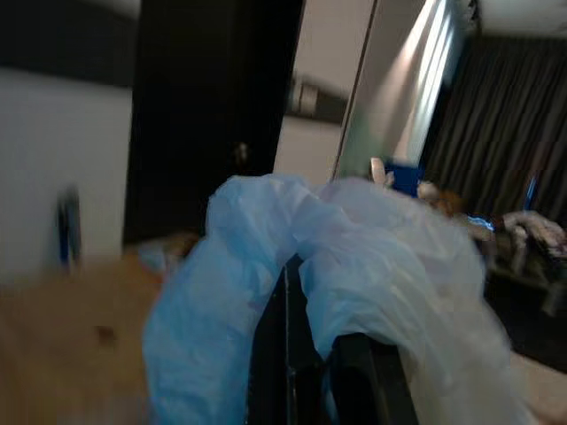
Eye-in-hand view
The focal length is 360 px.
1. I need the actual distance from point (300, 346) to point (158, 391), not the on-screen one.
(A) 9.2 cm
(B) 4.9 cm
(B)
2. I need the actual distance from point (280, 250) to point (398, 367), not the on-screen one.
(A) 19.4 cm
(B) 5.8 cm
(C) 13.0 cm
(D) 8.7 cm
(B)
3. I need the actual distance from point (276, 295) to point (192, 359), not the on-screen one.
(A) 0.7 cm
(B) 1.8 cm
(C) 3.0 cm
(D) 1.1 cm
(C)
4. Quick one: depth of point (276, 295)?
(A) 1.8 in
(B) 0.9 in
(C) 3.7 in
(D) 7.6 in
(C)
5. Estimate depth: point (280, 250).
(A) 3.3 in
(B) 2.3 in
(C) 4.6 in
(C)
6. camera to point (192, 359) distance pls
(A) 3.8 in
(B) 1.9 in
(A)
